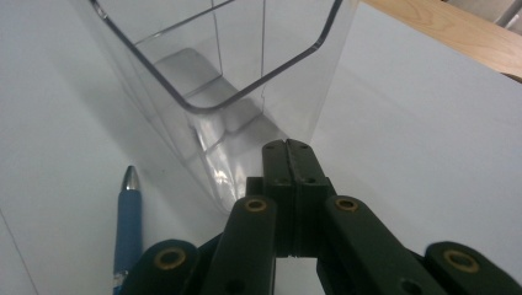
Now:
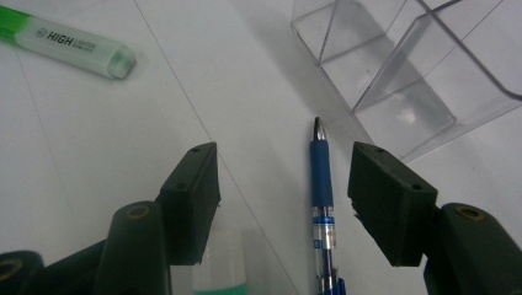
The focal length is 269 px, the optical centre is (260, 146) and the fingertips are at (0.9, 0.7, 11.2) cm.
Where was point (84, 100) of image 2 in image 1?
out of view
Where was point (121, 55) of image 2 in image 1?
out of view
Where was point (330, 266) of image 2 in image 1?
out of view
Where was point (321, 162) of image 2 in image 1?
[127, 216]
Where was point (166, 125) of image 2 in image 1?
out of view
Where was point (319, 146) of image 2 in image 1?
[125, 198]
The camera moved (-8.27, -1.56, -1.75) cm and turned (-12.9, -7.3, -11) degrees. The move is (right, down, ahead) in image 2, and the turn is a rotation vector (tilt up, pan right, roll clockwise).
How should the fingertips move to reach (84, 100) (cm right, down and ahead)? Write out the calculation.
Same point in image 1: out of view, so can't triangulate
Estimated depth ≈ 18.0 cm
Right of the camera ≈ -11.9 cm
Down from the camera ≈ -3.2 cm
Offset = (right, down, depth) - fingertips = (-11.9, -3.2, 18.0) - (0.9, 0.7, 11.2) = (-12.8, -3.9, 6.8) cm
Between the fingers? no
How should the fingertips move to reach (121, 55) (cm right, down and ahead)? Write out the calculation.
Same point in image 1: out of view, so can't triangulate
Estimated depth ≈ 17.6 cm
Right of the camera = (x - centre x) * depth / focal length = (121 - 260) * 17.6 / 269 = -9.1 cm
Down from the camera = (y - centre y) * depth / focal length = (55 - 146) * 17.6 / 269 = -6.0 cm
Offset = (right, down, depth) - fingertips = (-9.1, -6.0, 17.6) - (0.9, 0.7, 11.2) = (-10.0, -6.7, 6.4) cm
Between the fingers? no
